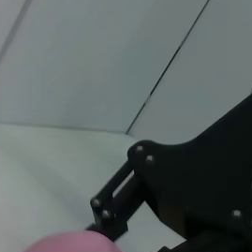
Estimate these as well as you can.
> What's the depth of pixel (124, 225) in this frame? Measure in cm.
Roughly 28.6 cm.
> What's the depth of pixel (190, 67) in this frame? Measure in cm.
Roughly 95.1 cm.
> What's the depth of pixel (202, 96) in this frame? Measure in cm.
Roughly 94.3 cm.
